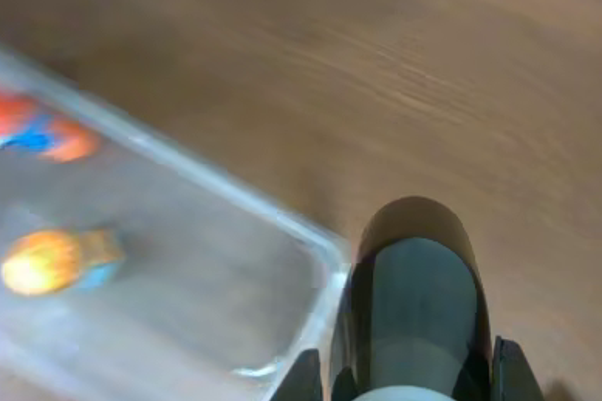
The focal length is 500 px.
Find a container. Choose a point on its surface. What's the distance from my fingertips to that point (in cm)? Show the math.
Where the fingertips would meet: pixel (370, 377), depth ≈ 9.5 cm
Container: pixel (167, 347), depth ≈ 35.3 cm
Forward = object depth − fingertip depth = 35.3 − 9.5 = 25.8 cm
Right of the fingertips ≈ -14.4 cm
Down from the fingertips ≈ 7.4 cm
Total distance = √(forward² + right² + down²) = √(25.8² + (-14.4)² + 7.4²) = 30.5 cm
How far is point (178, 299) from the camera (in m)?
0.356
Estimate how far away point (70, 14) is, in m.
0.376
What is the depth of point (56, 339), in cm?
35.4
